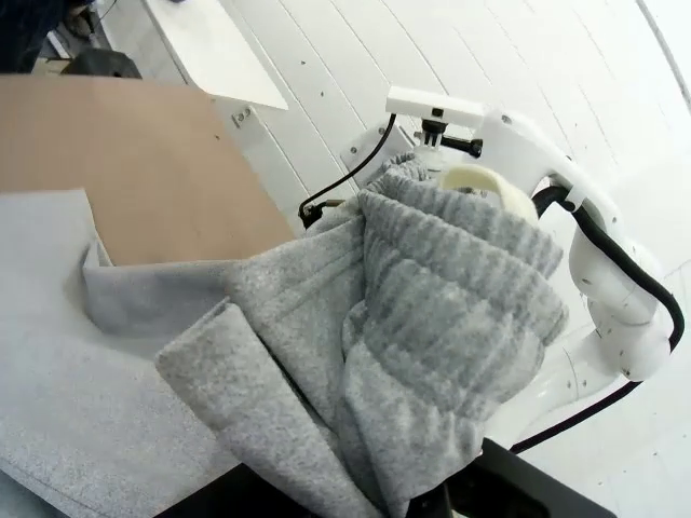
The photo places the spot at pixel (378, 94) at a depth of 5.0 feet.
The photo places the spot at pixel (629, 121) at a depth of 4.4 feet.
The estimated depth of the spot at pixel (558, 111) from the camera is 4.7 feet.
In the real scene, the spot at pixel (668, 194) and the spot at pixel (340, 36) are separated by 5.6 feet, point to point.
